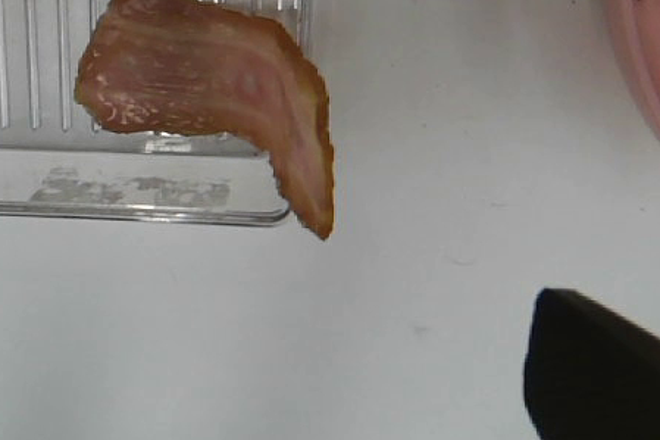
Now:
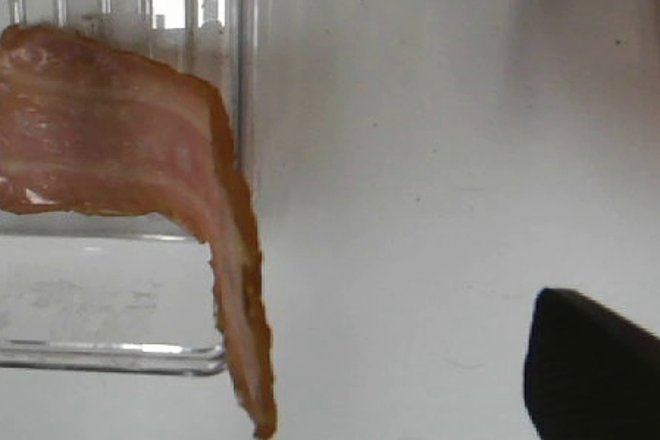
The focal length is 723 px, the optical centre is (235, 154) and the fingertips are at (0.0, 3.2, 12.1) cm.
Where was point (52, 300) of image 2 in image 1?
[150, 187]
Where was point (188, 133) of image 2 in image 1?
[255, 62]
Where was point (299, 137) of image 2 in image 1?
[334, 75]
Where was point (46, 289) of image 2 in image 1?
[144, 181]
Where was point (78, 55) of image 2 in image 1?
[172, 7]
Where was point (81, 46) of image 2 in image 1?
[174, 1]
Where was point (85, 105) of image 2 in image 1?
[175, 47]
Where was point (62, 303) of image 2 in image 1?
[159, 188]
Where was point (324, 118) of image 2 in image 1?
[354, 60]
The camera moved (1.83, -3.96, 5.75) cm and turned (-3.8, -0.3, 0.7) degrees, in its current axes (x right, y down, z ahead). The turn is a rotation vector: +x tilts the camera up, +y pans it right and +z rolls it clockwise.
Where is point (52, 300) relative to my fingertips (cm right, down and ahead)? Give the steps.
In image 1: (150, 187)
Lens distortion: small
With the camera's turn undone = (150, 187) rotated by (3.8, 0.3, -0.7) degrees = (154, 140)
Parallax in y = 140 - 300 = -160 px
Pixels from centre = 140 - 154 = -14 px
Depth = (focal length × move down - pixels from centre × move ahead) / parallax = (723 × (-3.96) - (-14) × 5.75) / (-160) = (-2863.08 - (-80.5)) / (-160) = -2782.58 / (-160) = 17.4 cm
Right of the camera = (x - centre x) × depth / focal length = (52 - 235) × 17.4 / 723 = -4.4 cm
Down from the camera = (y - centre y) × depth / focal length = (300 - 154) × 17.4 / 723 = 3.5 cm
From the fingertips = (right, down, depth) - fingertips = (-4.4, 3.5, 17.4) - (0.0, 3.2, 12.1) = (-4.4, 0.3, 5.3) cm
If I closed now, would that point be between the fingertips? no
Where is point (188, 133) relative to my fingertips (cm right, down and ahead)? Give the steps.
In image 1: (255, 62)
Lens distortion: small
With the camera's turn undone = (255, 62) rotated by (3.8, 0.3, -0.7) degrees = (258, 13)
Parallax in y = 13 - 133 = -120 px
Pixels from centre = 13 - 154 = -141 px
Depth = (focal length × move down - pixels from centre × move ahead) / parallax = (723 × (-3.96) - (-141) × 5.75) / (-120) = (-2863.08 - (-810.75)) / (-120) = -2052.33 / (-120) = 17.1 cm
Right of the camera = (x - centre x) × depth / focal length = (188 - 235) × 17.1 / 723 = -1.1 cm
Down from the camera = (y - centre y) × depth / focal length = (133 - 154) × 17.1 / 723 = -0.5 cm
From the fingertips = (right, down, depth) - fingertips = (-1.1, -0.5, 17.1) - (0.0, 3.2, 12.1) = (-1.1, -3.7, 5.0) cm
If I closed now, would that point be between the fingertips? no
